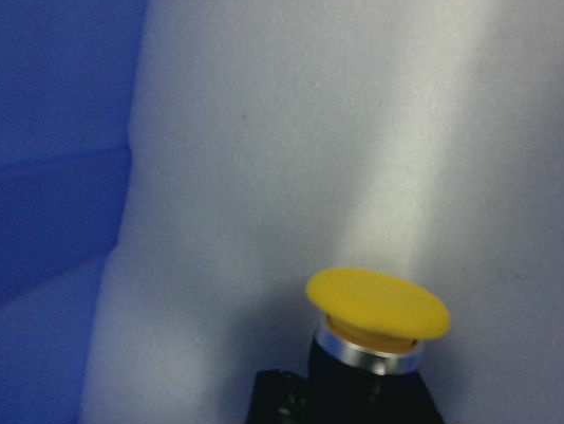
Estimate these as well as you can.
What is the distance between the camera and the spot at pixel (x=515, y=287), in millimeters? 158 millimeters
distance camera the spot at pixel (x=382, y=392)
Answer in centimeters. 13.3 centimeters
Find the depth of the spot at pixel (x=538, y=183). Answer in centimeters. 15.2 centimeters
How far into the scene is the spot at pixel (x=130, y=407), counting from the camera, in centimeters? 18.2 centimeters
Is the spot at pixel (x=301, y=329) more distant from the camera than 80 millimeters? yep
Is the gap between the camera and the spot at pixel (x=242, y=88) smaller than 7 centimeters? nope
